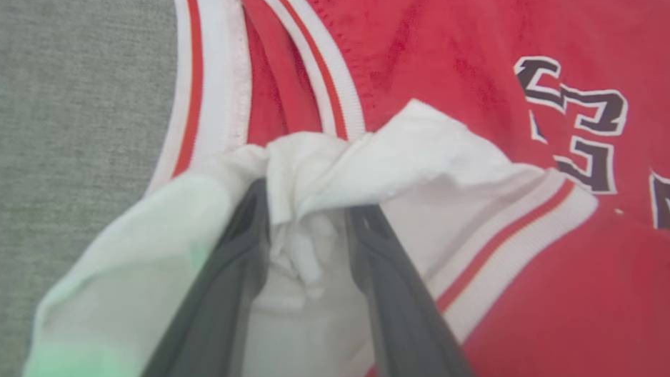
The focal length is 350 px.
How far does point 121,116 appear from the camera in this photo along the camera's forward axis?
10.3 cm

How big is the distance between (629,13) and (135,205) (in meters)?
0.283

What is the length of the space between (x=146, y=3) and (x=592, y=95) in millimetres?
197

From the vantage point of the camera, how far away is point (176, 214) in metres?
0.090

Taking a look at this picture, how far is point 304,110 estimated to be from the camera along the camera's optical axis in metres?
0.117

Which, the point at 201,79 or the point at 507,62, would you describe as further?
the point at 507,62

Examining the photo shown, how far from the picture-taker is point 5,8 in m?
0.104

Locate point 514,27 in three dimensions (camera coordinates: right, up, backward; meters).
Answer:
(0.082, 0.073, -0.154)

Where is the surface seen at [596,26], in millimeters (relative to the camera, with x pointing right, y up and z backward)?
(147, 91, -189)

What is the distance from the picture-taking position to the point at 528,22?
157mm

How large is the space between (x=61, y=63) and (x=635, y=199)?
222 mm

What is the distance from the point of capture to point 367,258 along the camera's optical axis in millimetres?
78

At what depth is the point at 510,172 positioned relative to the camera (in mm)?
112

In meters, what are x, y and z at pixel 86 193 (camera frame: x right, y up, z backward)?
(-0.069, -0.001, -0.095)

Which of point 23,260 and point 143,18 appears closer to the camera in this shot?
point 23,260

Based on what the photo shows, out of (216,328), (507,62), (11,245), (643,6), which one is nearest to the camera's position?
(216,328)

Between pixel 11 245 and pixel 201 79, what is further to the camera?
pixel 201 79

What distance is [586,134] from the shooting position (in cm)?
15.5

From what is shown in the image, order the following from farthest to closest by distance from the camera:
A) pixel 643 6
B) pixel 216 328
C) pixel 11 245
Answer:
pixel 643 6 > pixel 11 245 > pixel 216 328

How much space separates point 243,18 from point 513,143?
0.111 metres

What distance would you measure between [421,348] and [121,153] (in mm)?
95

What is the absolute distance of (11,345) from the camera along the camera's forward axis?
81mm

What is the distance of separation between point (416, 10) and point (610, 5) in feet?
0.487
